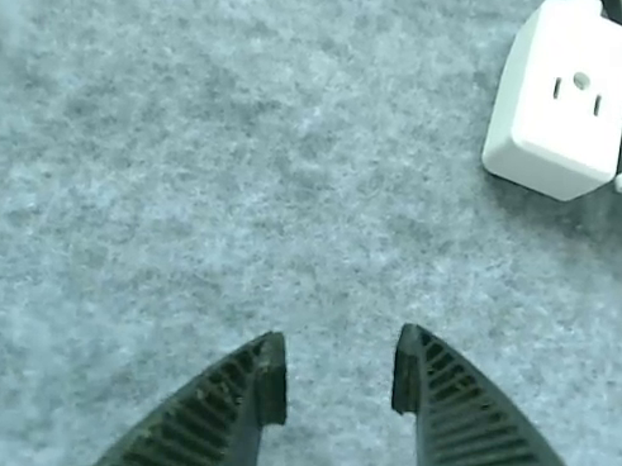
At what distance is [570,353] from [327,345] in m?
0.067

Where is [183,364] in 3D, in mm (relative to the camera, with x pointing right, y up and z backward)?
(-30, -31, -137)

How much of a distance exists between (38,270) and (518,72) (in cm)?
12.9

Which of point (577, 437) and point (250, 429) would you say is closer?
point (250, 429)

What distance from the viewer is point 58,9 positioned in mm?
144

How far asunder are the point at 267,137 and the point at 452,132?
51 millimetres

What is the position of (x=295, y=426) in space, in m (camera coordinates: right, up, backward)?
(-0.004, -0.046, -0.138)

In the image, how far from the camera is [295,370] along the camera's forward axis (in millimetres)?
140

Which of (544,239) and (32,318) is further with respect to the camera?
(544,239)

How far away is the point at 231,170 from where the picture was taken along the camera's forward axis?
0.476 ft

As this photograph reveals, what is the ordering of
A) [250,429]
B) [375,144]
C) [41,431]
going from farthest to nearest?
[375,144] > [41,431] > [250,429]

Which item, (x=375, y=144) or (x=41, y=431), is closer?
(x=41, y=431)

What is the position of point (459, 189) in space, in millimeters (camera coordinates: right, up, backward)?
(40, 12, -154)

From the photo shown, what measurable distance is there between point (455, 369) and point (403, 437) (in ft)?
0.135

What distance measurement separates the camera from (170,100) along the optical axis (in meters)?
0.145

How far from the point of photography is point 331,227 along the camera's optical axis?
0.482 feet

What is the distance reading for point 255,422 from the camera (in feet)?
0.343

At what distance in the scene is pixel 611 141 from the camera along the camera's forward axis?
0.142 meters

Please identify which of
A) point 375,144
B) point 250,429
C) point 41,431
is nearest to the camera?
point 250,429

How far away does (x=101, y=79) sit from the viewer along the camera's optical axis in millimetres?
143

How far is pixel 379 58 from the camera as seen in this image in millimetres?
156

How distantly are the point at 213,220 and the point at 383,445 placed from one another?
69mm
